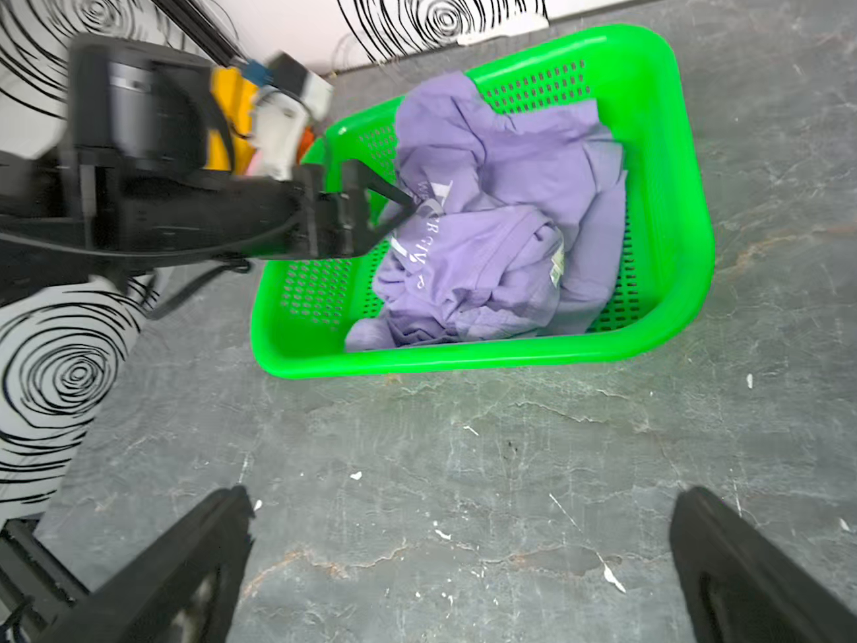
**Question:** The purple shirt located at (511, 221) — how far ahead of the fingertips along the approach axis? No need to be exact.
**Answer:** 11 inches or so.

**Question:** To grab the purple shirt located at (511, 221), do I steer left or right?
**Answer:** Right, that's it.

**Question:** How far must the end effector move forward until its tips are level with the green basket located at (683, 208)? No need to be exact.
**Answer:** 8 inches forward.

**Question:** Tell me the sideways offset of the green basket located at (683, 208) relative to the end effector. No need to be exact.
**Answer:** Close to 5 inches to the right.

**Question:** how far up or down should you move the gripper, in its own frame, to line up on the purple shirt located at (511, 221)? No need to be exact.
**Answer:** Move the gripper 2 inches down.

